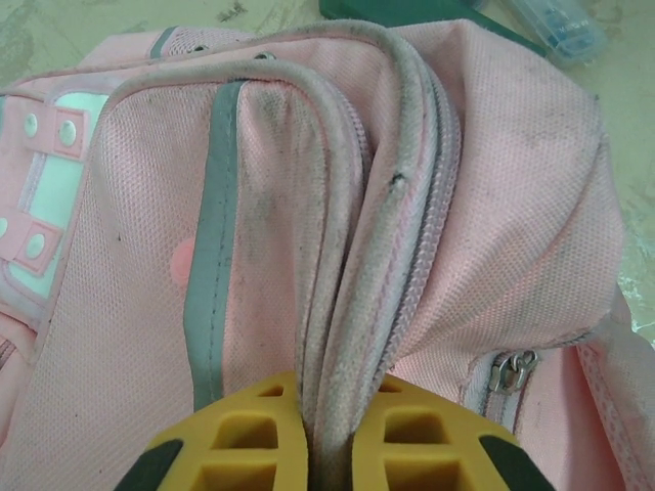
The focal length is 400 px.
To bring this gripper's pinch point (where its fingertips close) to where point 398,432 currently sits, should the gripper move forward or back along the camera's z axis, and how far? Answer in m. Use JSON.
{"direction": "back", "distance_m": 0.021}

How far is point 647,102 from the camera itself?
0.327 meters

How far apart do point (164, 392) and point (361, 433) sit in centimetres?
8.2

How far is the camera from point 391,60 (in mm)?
79

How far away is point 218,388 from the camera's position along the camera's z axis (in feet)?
0.357

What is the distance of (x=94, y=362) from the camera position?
0.423 ft

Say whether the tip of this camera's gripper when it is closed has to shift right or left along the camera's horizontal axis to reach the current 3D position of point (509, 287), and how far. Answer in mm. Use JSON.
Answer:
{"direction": "right", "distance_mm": 36}

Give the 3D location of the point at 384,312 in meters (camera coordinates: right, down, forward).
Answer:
(0.010, 0.011, 0.067)

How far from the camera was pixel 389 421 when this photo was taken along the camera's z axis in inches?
2.76

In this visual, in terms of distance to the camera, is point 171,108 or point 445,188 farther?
point 171,108

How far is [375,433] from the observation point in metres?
0.065

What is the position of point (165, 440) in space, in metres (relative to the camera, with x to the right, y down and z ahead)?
(-0.025, 0.031, 0.064)

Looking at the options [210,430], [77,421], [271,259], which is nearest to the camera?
[210,430]

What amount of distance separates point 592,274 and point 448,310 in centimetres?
3.3

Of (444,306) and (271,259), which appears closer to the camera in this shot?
(444,306)

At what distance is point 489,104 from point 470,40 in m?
0.018

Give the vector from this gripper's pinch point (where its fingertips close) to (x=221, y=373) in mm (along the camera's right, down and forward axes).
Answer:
(-30, 0, 15)

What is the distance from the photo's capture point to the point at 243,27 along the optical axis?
0.375 metres

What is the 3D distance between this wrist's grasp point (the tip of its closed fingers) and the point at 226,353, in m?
0.032

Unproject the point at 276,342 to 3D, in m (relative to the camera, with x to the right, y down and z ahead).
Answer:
(-0.012, 0.025, 0.105)

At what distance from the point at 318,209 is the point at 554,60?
369mm

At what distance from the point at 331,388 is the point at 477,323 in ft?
0.131

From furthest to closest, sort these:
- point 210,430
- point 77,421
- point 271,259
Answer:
1. point 77,421
2. point 271,259
3. point 210,430

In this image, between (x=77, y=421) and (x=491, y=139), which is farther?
(x=77, y=421)

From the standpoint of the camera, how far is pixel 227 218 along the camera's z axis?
0.351 feet

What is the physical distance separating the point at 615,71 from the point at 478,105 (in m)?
0.363

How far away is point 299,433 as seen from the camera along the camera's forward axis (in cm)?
6.4
